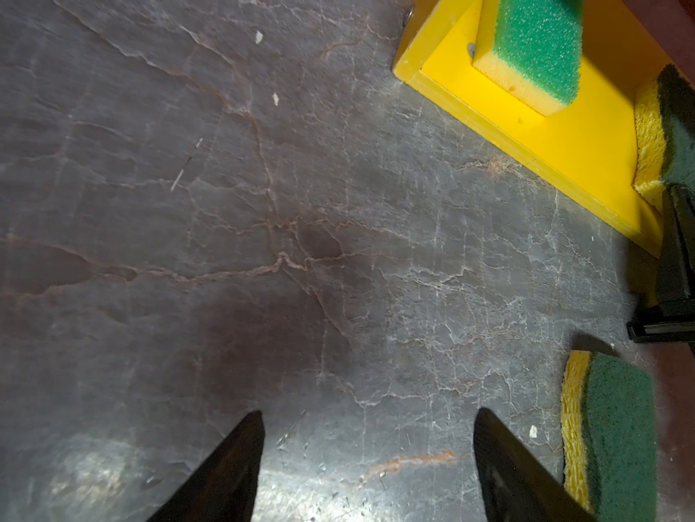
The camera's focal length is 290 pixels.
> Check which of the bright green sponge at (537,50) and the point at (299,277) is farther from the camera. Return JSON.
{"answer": "bright green sponge at (537,50)"}
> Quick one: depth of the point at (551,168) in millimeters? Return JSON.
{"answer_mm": 195}
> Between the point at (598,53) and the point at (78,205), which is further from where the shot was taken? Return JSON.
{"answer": "point at (598,53)"}
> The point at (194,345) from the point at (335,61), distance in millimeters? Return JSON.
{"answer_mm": 147}
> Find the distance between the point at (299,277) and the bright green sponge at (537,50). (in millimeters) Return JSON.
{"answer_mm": 188}
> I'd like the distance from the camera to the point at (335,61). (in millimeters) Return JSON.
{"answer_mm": 158}
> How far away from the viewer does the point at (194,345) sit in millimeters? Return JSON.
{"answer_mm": 123}
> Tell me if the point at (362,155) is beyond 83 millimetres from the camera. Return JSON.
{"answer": true}
